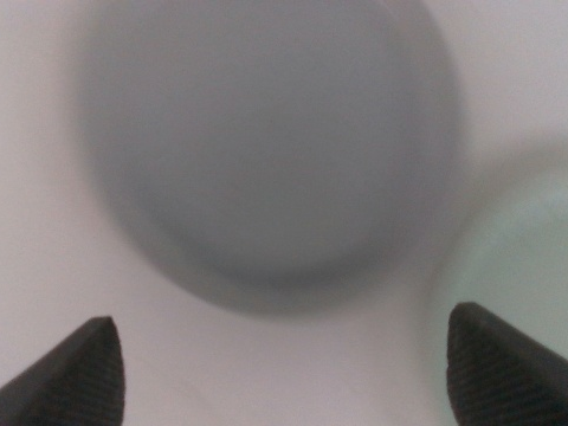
What is the distance between the camera and pixel (329, 303)?
A: 122.6 centimeters
B: 26.0 centimeters
C: 266.0 centimeters
D: 56.5 centimeters
B: 26.0 centimeters
How far away from the viewer does pixel (191, 44) sit?
A: 26.6 centimeters
B: 15.0 centimeters
A: 26.6 centimeters
How far does the camera sit from pixel (108, 55)?
A: 12.8 centimeters
B: 26.0 centimeters
C: 52.9 centimeters
B: 26.0 centimeters
Find the depth of pixel (556, 96).
A: 18.6 centimeters
B: 29.4 centimeters
C: 11.8 centimeters
B: 29.4 centimeters
Estimate the camera's range to pixel (32, 78).
A: 25.6 centimeters
B: 139.5 centimeters
C: 79.3 centimeters
D: 45.1 centimeters
A: 25.6 centimeters
Straight-line distance, pixel (278, 336) to pixel (32, 78)?
A: 7.7 centimeters
B: 5.1 centimeters
C: 17.0 centimeters
D: 11.4 centimeters
C: 17.0 centimeters
